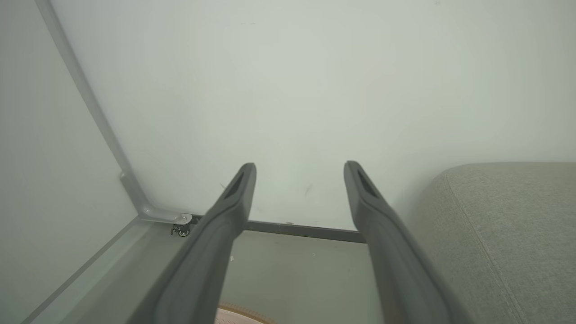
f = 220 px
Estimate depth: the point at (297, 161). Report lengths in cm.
58.1 cm
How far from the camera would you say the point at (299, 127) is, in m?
0.527 m
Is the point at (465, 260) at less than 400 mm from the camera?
Yes
